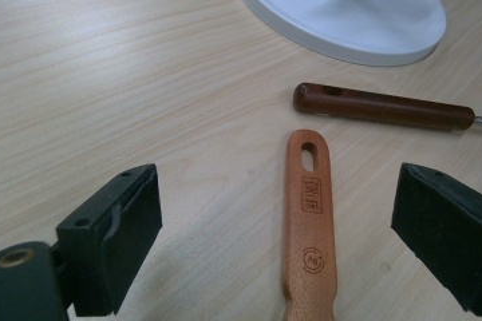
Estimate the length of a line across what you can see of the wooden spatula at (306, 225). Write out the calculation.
Actual size ≈ 2.4 cm
Edge pixels: (285, 225), (332, 225)
Size in the image = 332 − 285 = 47 px
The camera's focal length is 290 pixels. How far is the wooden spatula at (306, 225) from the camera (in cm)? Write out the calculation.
Distance = focal length × actual size / size in the image = 290 × 2.4 / 47 = 14.8 cm
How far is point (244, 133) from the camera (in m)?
0.177
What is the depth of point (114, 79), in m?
0.179
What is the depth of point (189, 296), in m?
0.126
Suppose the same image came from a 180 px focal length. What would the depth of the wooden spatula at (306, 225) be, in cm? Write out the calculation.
Distance = focal length × actual size / size in the image = 180 × 2.4 / 47 = 9.2 cm
